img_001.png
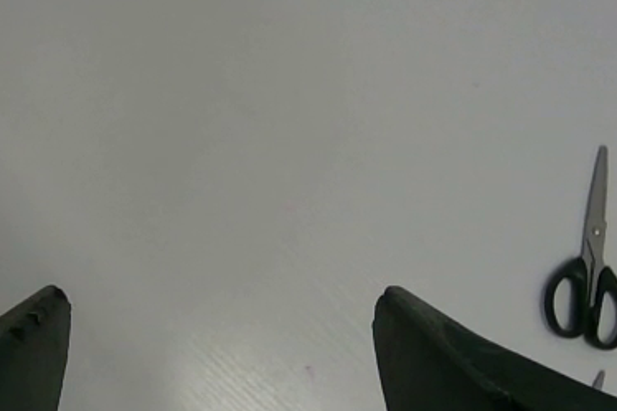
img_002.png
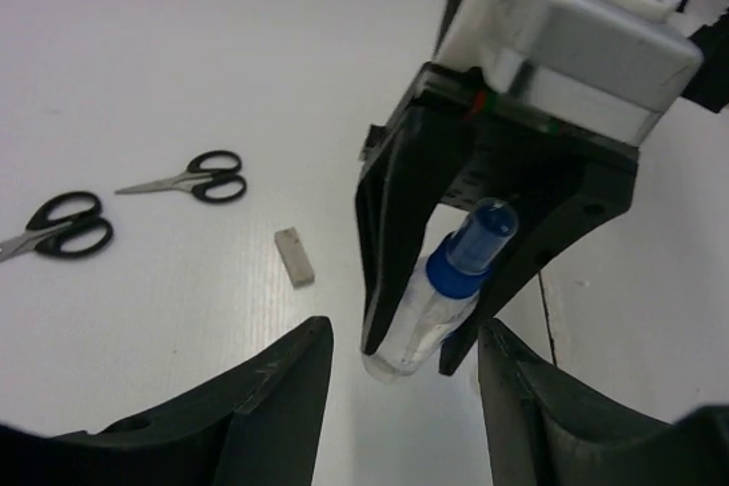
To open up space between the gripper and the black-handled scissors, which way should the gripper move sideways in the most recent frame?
right
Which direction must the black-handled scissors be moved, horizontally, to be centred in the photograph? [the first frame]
left
